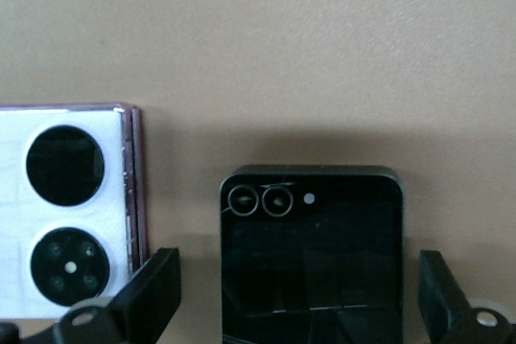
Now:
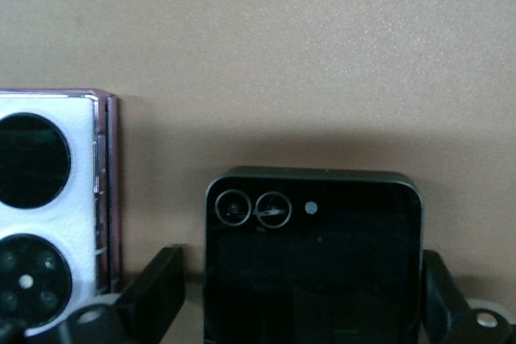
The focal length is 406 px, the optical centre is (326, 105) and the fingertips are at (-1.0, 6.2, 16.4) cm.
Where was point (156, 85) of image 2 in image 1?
[172, 96]
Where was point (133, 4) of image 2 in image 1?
[149, 27]
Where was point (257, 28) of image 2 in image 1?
[258, 45]
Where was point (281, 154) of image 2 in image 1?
[282, 153]
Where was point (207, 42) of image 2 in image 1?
[215, 58]
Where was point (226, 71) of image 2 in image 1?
[232, 83]
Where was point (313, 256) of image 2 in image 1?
[312, 239]
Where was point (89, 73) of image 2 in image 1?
[114, 88]
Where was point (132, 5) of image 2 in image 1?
[148, 28]
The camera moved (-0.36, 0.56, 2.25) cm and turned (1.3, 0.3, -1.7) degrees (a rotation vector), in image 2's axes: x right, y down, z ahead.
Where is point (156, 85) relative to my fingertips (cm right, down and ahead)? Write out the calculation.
Match in image 1: (172, 96)
Lens distortion: small
With the camera's turn undone = (172, 96) rotated by (-1.3, -0.3, 1.7) degrees = (170, 101)
Parallax in y = 101 - 85 = 16 px
Pixels from centre = 101 - 105 = -4 px
Depth = (focal length * move down - pixels from centre * move ahead) / parallax = (406 * 0.56 - (-4) * 2.25) / 16 = (227.36 - (-9)) / 16 = 236.36 / 16 = 14.8 cm
Right of the camera = (x - centre x) * depth / focal length = (156 - 326) * 14.8 / 406 = -6.2 cm
Down from the camera = (y - centre y) * depth / focal length = (85 - 105) * 14.8 / 406 = -0.7 cm
Offset = (right, down, depth) - fingertips = (-6.2, -0.7, 14.8) - (-1.0, 6.2, 16.4) = (-5.2, -6.9, -1.6) cm
Between the fingers? no
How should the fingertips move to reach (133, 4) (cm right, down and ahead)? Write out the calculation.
Match in image 1: (149, 27)
Lens distortion: small
With the camera's turn undone = (149, 27) rotated by (-1.3, -0.3, 1.7) degrees = (149, 31)
Parallax in y = 31 - 4 = 27 px
Pixels from centre = 31 - 105 = -74 px
Depth = (focal length * move down - pixels from centre * move ahead) / parallax = (406 * 0.56 - (-74) * 2.25) / 27 = (227.36 - (-166.5)) / 27 = 393.86 / 27 = 14.6 cm
Right of the camera = (x - centre x) * depth / focal length = (133 - 326) * 14.6 / 406 = -6.9 cm
Down from the camera = (y - centre y) * depth / focal length = (4 - 105) * 14.6 / 406 = -3.6 cm
Offset = (right, down, depth) - fingertips = (-6.9, -3.6, 14.6) - (-1.0, 6.2, 16.4) = (-5.9, -9.8, -1.8) cm
Between the fingers? no
